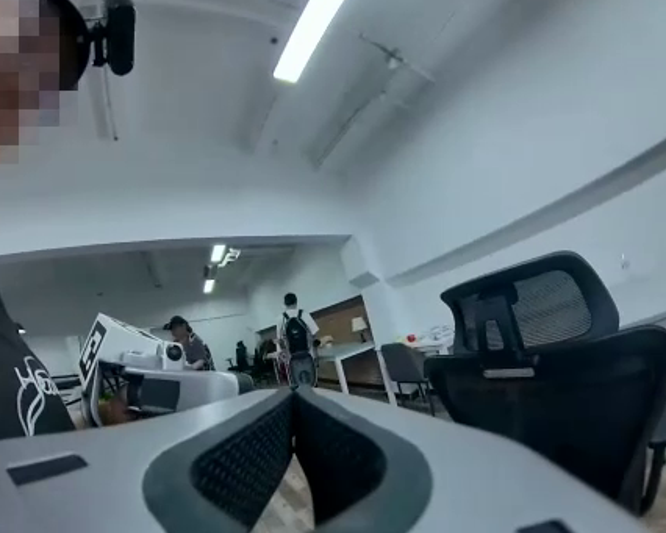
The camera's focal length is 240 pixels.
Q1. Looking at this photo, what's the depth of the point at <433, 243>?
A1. It's 7.5 feet away.

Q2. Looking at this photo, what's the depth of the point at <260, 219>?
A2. It's 7.5 feet away.

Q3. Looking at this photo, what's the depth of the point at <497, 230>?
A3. It's 5.9 feet away.

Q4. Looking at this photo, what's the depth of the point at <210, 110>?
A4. It's 6.2 feet away.

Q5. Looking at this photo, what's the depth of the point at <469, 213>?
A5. It's 6.4 feet away.

